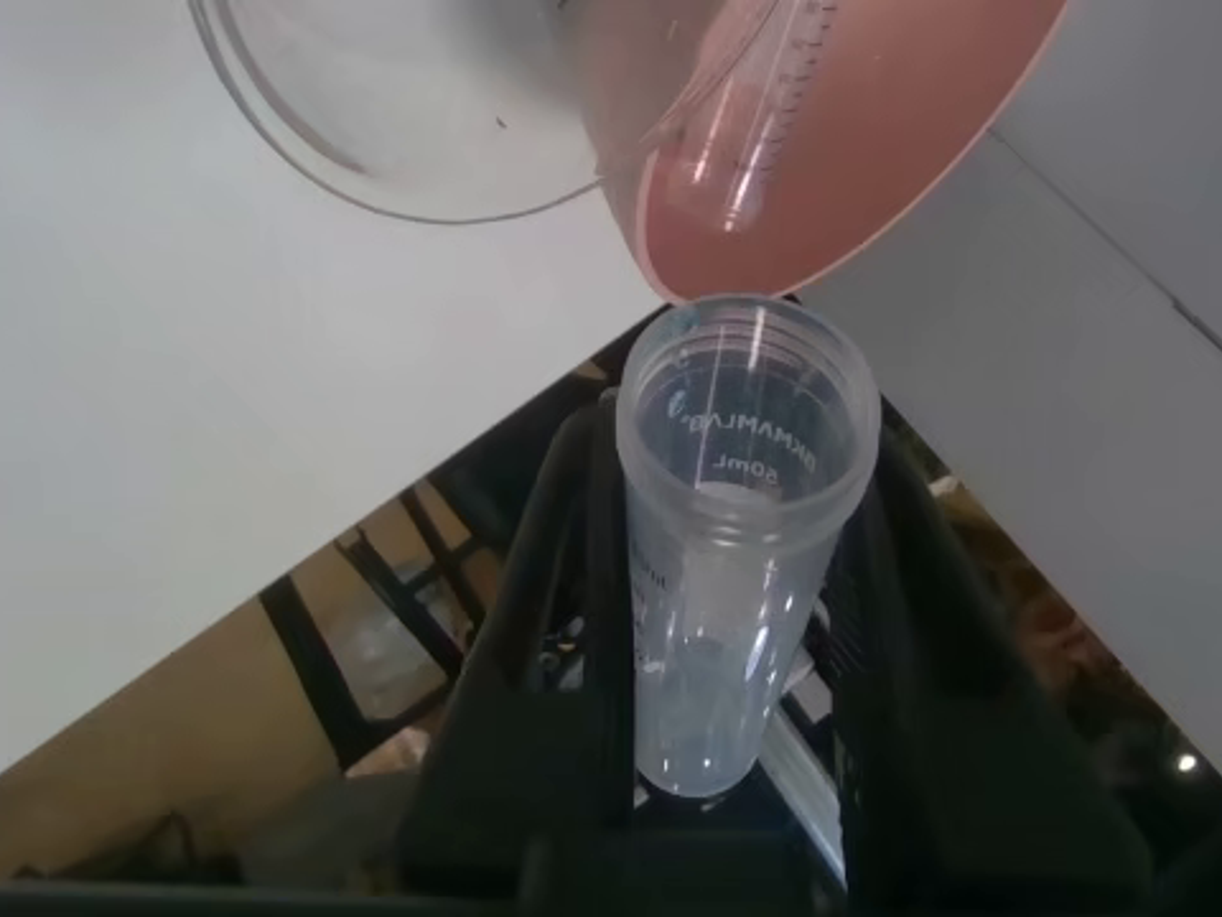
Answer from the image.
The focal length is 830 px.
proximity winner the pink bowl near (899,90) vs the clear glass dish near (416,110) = the clear glass dish
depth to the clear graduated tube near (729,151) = 11 inches
